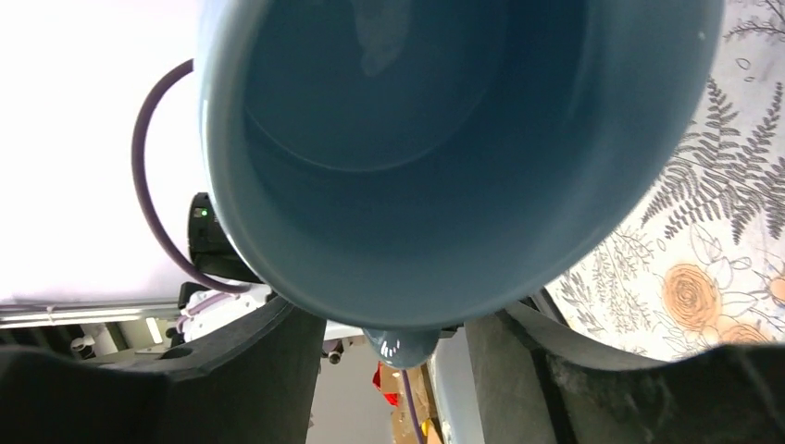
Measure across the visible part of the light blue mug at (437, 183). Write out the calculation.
Actual size ≈ 8.5 cm
Edges: (209, 183), (649, 183)
Size in pixels = 649 - 209 = 440 px
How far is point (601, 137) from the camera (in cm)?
9.2
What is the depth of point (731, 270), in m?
0.209
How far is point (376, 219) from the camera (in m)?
0.110
